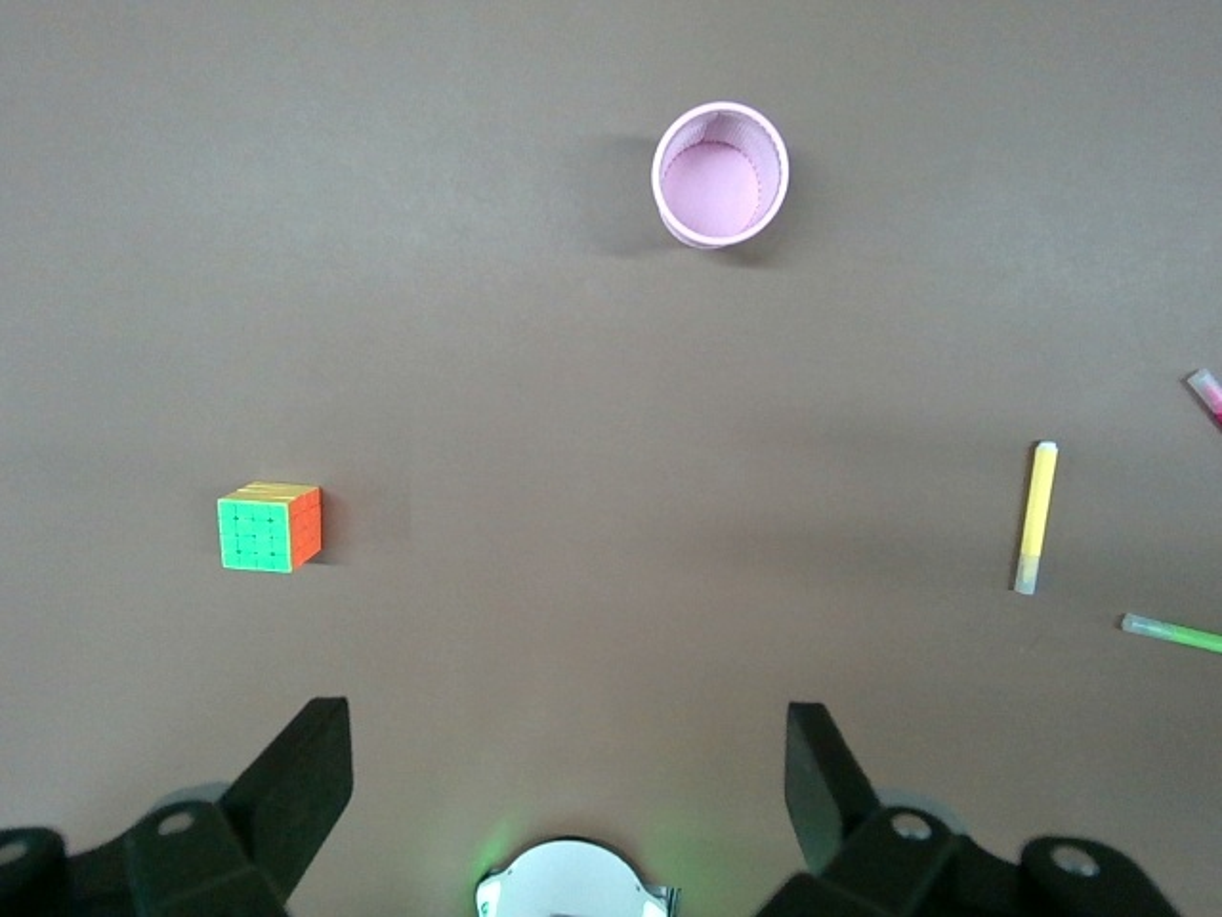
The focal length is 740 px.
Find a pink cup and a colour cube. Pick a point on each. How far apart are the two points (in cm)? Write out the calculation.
Pink cup: pixel (718, 161), depth ≈ 57.1 cm
Colour cube: pixel (270, 520), depth ≈ 59.5 cm
Offset in the image plane ≈ 45.5 cm
Depth offset = 59.5 - 57.1 = 2.4 cm
Straight-line distance = sqrt(offset in the image plane^2 + depth offset^2) = sqrt(45.5^2 + 2.4^2) = 45.6 cm
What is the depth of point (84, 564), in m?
0.67
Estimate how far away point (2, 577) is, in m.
0.68
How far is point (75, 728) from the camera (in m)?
0.71
